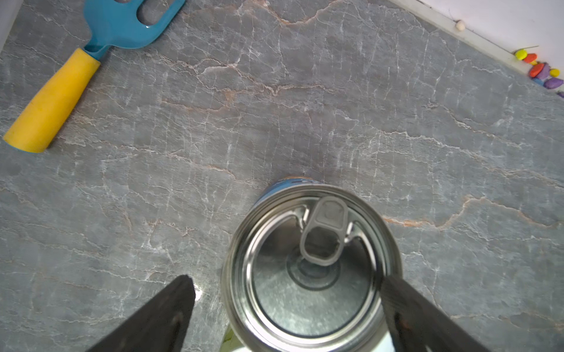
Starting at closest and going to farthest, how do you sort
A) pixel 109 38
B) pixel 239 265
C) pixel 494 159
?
pixel 239 265
pixel 109 38
pixel 494 159

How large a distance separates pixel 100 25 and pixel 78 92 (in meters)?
0.062

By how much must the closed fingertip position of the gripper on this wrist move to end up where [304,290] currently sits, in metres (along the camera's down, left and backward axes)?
(0.003, -0.010, 0.000)

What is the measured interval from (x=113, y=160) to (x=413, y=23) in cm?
33.3

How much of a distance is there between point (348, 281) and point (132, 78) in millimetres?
250

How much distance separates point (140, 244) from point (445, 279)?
0.319m

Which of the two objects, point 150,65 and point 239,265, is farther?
point 150,65

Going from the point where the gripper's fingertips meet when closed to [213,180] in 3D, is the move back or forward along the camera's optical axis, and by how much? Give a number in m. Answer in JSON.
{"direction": "forward", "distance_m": 0.106}

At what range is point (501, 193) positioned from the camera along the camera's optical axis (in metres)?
0.209

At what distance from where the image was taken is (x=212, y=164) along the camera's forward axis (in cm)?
20.1

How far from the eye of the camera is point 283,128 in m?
0.202

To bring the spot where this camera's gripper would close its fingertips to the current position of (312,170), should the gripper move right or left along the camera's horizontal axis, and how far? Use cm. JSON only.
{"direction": "right", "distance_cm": 2.9}

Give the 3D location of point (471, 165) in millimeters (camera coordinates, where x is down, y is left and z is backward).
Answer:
(-8, -197, -208)

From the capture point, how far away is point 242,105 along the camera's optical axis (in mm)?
201

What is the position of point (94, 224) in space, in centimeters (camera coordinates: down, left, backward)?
(4.8, 19.2, -20.0)

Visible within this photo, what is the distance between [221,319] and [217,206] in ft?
0.359

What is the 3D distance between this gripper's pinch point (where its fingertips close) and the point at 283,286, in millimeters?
1

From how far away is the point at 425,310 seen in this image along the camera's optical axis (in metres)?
0.069

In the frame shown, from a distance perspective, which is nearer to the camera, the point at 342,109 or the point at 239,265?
the point at 239,265

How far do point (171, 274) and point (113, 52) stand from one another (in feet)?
0.713

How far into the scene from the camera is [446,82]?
20.6cm

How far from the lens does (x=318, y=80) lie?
0.663 feet

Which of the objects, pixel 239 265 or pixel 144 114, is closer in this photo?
pixel 239 265

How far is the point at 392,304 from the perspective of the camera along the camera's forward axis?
85 millimetres

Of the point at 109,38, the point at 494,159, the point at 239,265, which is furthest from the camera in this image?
the point at 494,159

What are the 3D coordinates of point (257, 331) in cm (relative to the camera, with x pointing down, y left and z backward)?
(7.2, 1.3, -9.5)

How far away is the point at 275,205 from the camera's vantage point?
0.094 metres
